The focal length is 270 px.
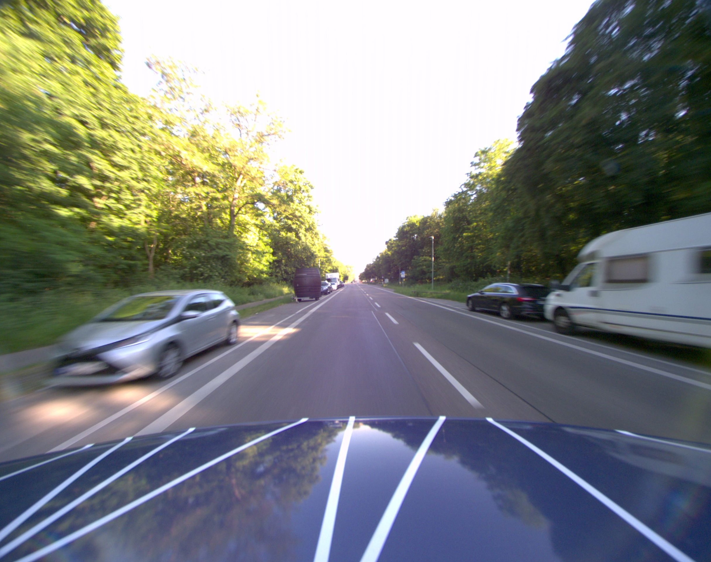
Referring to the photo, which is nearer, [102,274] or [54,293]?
[54,293]

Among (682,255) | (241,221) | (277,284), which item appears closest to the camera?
(682,255)

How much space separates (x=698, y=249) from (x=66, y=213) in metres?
24.9

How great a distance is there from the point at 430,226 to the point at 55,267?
50.3 m

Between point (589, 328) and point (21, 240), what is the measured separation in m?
17.6

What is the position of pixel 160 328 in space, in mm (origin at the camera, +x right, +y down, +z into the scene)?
(-3285, 806, 4454)

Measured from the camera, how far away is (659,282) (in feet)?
17.0

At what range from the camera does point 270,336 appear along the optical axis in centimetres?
830

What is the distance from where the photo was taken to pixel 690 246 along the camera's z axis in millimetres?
4732

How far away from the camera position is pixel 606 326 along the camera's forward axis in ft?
20.2

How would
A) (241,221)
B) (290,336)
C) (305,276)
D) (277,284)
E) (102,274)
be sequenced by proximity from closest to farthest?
(290,336) < (102,274) < (305,276) < (241,221) < (277,284)

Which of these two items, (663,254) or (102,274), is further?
(102,274)

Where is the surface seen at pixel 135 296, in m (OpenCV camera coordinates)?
(-11.22, 0.78, 13.47)

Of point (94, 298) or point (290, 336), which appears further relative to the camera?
point (94, 298)

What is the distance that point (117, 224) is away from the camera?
16091mm

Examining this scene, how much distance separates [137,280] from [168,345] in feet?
56.9

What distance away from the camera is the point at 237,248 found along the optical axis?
2269 centimetres

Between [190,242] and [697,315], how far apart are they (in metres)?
27.4

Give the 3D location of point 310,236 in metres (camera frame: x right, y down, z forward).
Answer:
(-7.41, -7.10, 43.05)

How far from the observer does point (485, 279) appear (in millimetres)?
29148

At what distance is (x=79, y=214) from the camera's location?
1443cm

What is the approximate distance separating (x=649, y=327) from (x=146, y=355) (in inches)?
356

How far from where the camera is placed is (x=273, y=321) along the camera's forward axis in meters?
11.4
